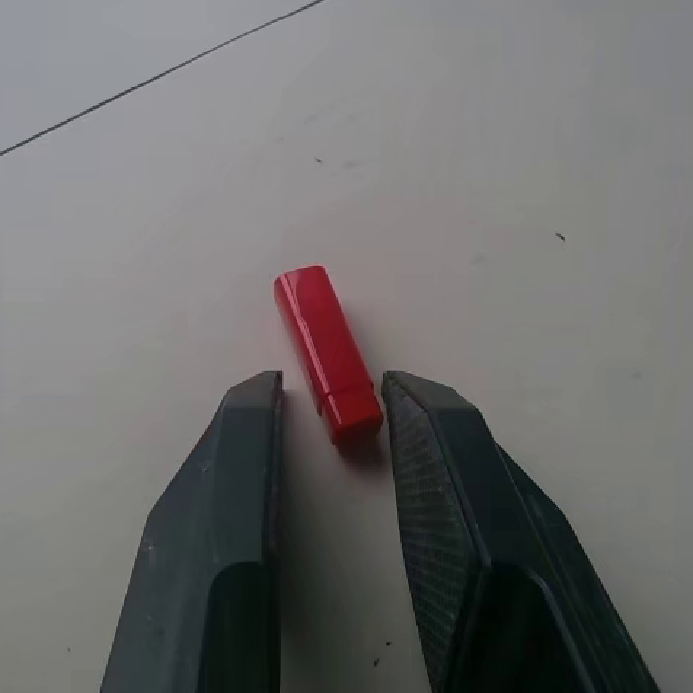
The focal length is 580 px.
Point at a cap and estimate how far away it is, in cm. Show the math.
Position in the image: (325, 353)
Opposite edges: (296, 269), (361, 440)
Apparent span = √((361 - 296)² + (440 - 269)²) = 183 px
Real span ≈ 3.3 cm
Distance = focal length × real span / apparent span = 580 × 3.3 / 183 = 10.5 cm
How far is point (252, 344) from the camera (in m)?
0.111
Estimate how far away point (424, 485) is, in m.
0.075
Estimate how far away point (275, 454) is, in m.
0.074
